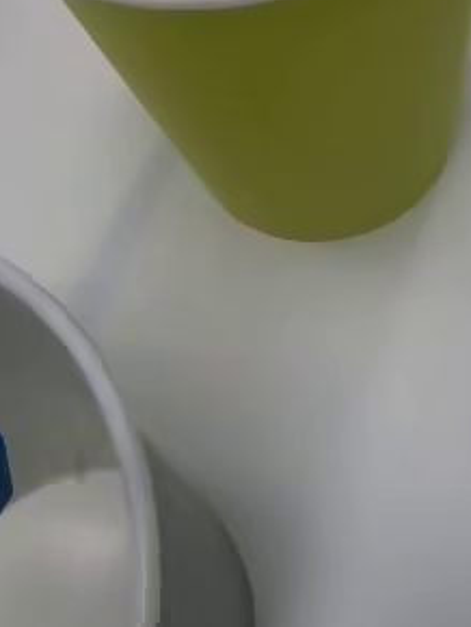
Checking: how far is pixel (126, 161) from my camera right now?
52.0 cm
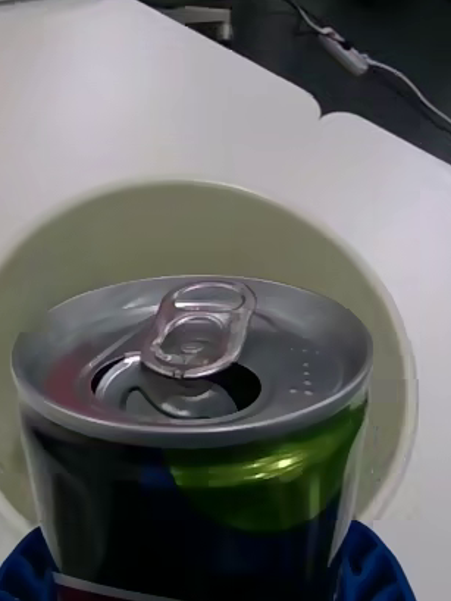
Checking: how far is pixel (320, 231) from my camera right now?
30.6 cm
